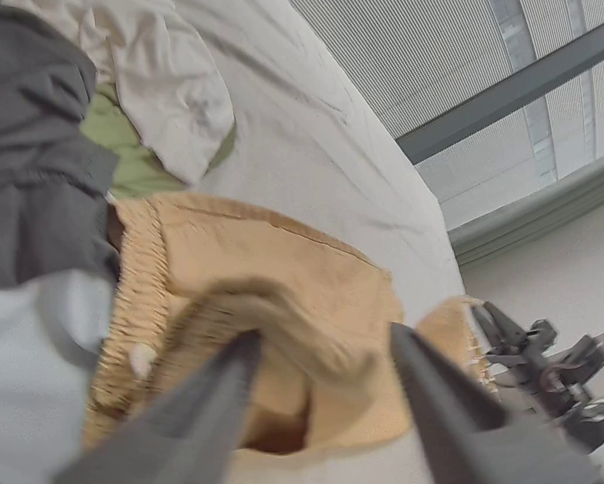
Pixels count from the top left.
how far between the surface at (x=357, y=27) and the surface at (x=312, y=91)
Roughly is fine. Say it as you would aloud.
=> six hundred sixty-two millimetres
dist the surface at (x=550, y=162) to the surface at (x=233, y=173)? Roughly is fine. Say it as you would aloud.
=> one thousand eight hundred sixty-one millimetres
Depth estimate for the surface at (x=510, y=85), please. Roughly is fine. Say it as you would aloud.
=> one thousand one hundred nine millimetres
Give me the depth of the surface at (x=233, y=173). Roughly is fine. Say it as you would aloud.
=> three hundred eleven millimetres
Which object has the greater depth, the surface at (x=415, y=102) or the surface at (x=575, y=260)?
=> the surface at (x=575, y=260)
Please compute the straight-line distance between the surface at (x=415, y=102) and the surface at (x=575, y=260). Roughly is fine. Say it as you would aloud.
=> one thousand five hundred twenty-five millimetres
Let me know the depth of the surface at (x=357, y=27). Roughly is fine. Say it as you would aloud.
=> nine hundred seventy-two millimetres
